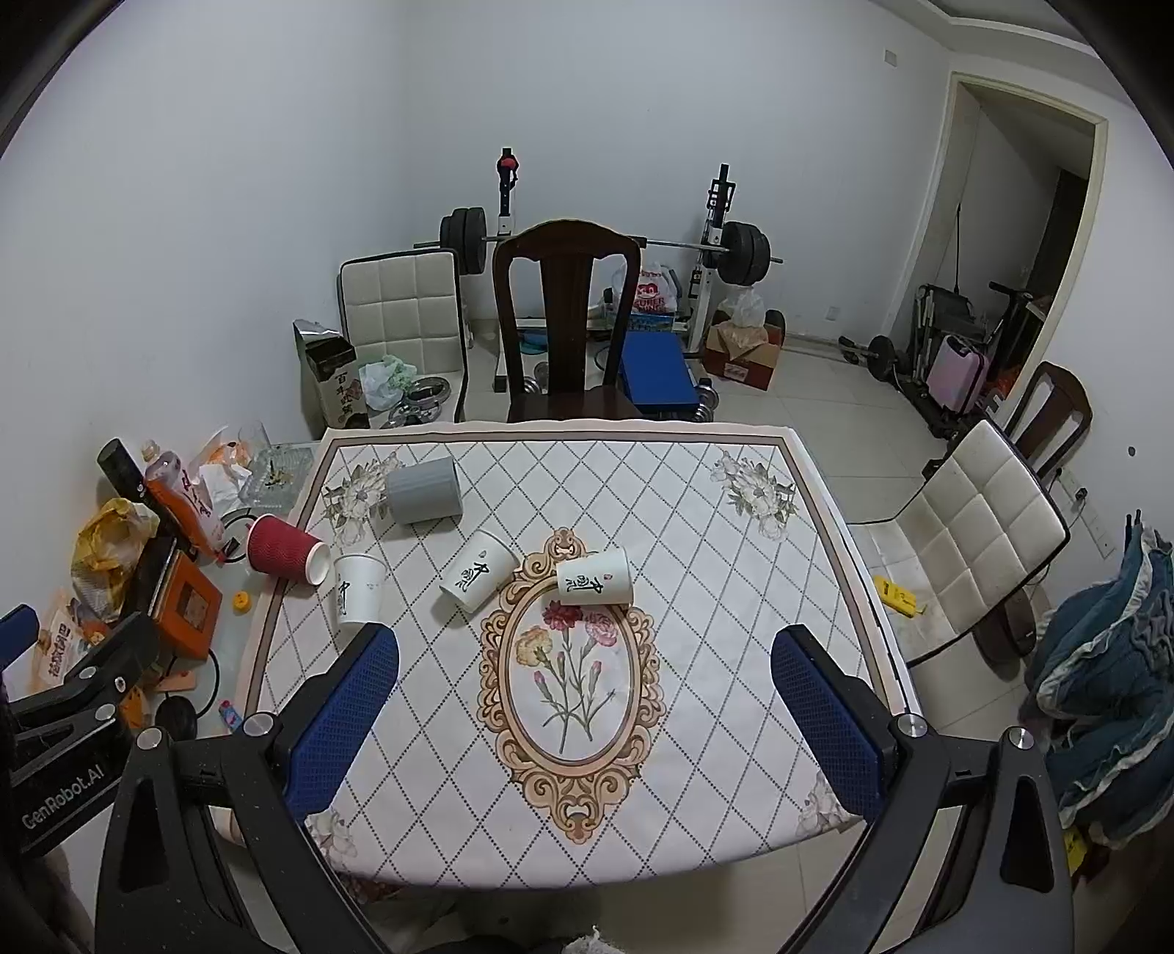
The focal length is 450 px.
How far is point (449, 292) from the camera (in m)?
1.28
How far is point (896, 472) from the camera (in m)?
1.90
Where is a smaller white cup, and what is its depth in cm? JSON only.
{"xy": [360, 574], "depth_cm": 50.8}
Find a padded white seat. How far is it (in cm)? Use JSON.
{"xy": [397, 303], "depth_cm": 128.3}
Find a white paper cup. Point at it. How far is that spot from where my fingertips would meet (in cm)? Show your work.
Where the fingertips would meet: pixel (587, 623), depth ≈ 12.9 cm
White paper cup: pixel (601, 577), depth ≈ 53.2 cm
Ahead = object depth − fingertip depth = 53.2 − 12.9 = 40.3 cm
Right of the fingertips ≈ 2.0 cm
Down from the fingertips ≈ 5.7 cm
Total distance = √(ahead² + right² + down²) = √(40.3² + 2.0² + 5.7²) = 40.8 cm
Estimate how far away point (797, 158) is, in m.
1.72
